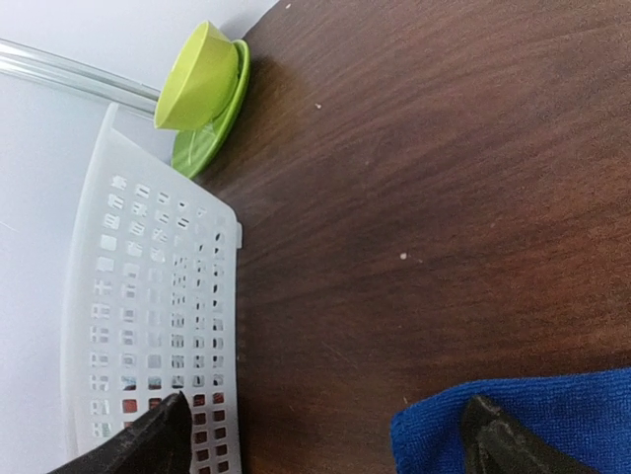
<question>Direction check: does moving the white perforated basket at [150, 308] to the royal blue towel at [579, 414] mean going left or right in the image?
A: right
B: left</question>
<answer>A</answer>
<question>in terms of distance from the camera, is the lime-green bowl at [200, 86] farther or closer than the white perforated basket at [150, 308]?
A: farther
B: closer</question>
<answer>A</answer>
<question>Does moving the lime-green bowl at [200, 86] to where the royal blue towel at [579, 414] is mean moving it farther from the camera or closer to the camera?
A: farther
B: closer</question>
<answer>B</answer>
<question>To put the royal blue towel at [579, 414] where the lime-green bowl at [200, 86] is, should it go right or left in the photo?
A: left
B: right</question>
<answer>A</answer>
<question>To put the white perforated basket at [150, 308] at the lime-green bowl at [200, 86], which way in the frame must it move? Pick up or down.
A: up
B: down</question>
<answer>A</answer>
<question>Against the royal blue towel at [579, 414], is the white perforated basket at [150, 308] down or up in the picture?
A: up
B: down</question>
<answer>A</answer>
